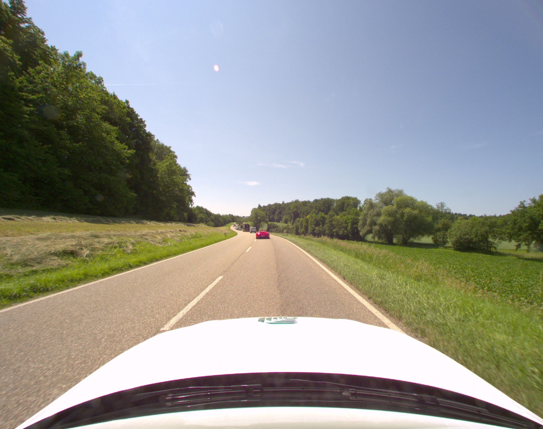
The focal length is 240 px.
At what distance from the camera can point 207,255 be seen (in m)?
13.8

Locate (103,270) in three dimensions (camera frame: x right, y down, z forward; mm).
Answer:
(-5877, 1940, 8432)

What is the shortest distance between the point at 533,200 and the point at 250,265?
81.1 meters

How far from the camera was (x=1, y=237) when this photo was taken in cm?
905

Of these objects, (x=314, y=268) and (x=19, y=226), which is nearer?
(x=314, y=268)

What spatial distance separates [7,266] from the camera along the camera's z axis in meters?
7.74

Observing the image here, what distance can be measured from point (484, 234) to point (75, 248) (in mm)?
90640

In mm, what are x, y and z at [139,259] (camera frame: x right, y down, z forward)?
(-5959, 2007, 10901)

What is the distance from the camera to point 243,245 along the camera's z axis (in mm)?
20954

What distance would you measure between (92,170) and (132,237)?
633 inches

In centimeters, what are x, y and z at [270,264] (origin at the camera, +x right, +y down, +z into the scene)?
(-5, 202, 982)

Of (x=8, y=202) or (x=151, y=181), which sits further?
(x=151, y=181)

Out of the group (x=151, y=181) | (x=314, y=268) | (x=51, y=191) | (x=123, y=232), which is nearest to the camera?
(x=314, y=268)

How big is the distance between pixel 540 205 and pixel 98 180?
3470 inches

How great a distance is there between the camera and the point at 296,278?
23.1ft

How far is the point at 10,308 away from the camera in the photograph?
4875 millimetres

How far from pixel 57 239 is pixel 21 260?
2.88 metres

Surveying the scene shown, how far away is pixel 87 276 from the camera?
7722mm

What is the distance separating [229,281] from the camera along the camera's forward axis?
6779 mm

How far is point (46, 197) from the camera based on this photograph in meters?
23.1

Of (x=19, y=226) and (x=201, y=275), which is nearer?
(x=201, y=275)

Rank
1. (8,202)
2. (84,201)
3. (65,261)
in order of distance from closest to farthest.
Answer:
(65,261)
(8,202)
(84,201)

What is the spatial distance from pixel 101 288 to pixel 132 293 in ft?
4.62
